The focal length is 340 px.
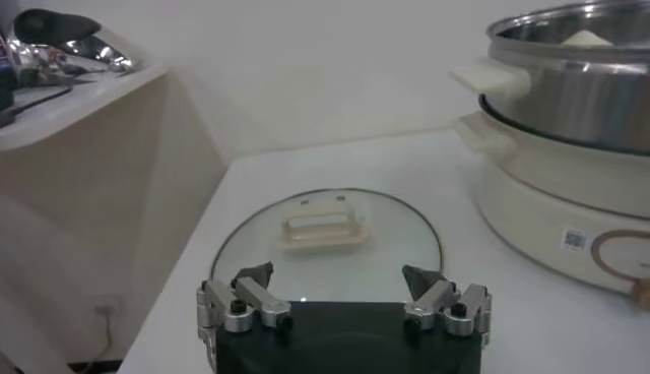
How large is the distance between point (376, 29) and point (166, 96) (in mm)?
415

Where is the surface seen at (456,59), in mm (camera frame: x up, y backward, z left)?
(232, -599, -235)

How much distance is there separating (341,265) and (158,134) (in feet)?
1.675

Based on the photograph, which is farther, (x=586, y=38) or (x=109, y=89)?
(x=109, y=89)

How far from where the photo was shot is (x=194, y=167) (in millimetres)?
726

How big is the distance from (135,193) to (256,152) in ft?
1.019

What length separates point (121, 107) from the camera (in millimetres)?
656

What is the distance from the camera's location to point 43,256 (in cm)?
87.0

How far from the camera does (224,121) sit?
0.672 meters

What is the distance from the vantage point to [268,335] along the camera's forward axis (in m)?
0.139

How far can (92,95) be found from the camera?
0.449 meters

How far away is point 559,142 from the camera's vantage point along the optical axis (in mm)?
269

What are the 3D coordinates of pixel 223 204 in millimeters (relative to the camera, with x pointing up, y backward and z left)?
(-27, -548, 168)

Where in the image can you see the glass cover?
[325,259]

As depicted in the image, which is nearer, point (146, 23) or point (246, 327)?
point (246, 327)

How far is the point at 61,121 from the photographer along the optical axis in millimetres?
379

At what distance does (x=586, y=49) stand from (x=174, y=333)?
44.1 centimetres

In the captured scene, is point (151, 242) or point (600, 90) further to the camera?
point (151, 242)
